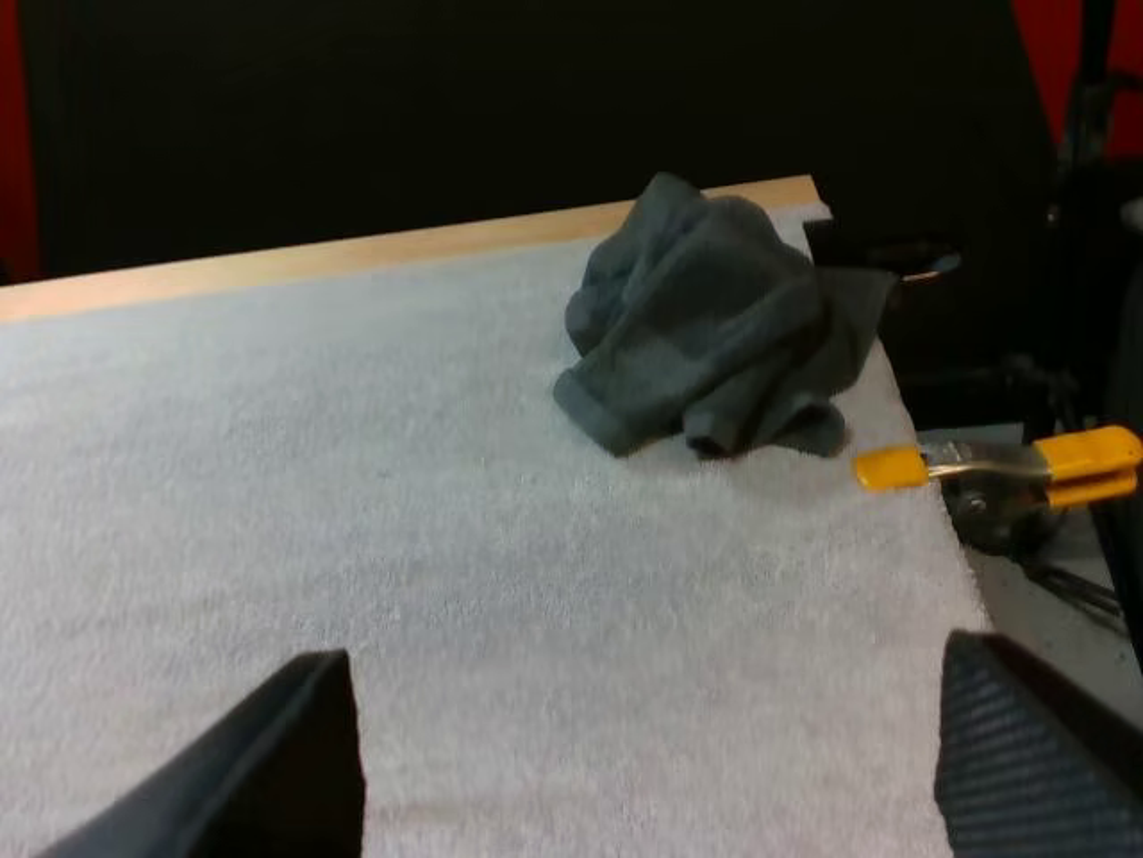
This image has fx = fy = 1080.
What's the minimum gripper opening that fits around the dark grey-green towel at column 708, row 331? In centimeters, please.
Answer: Around 17.9 centimeters across.
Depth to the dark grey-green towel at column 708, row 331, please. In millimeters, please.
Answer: 609 millimeters or so.
